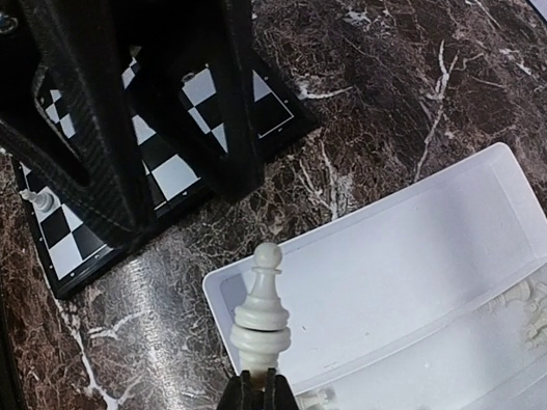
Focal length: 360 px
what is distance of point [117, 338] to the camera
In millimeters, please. It's 274 mm away.
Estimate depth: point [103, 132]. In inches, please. Roughly 2.6 in.
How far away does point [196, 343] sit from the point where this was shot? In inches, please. The camera is 10.5 in from point [196, 343].
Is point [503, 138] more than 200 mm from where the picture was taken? Yes
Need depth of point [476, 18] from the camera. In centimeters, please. About 32.5 cm.
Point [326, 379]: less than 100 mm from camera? No
